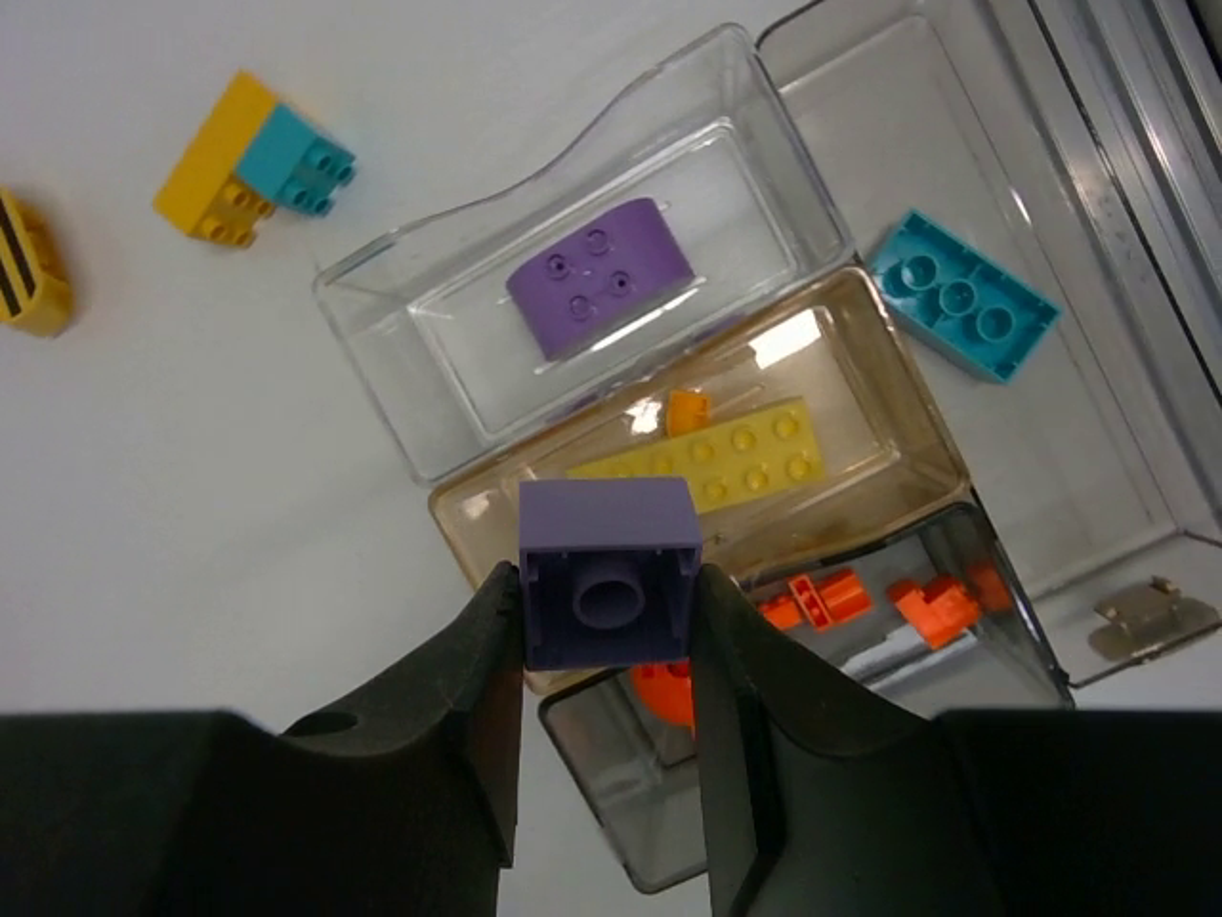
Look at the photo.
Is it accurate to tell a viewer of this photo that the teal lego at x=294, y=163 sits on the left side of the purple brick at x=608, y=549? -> yes
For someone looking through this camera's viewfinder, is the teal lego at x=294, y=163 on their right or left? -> left
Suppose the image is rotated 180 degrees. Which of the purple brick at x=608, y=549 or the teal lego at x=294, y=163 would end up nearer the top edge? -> the purple brick
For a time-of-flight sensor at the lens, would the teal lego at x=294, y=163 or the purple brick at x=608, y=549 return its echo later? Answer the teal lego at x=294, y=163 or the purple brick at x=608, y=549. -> the teal lego
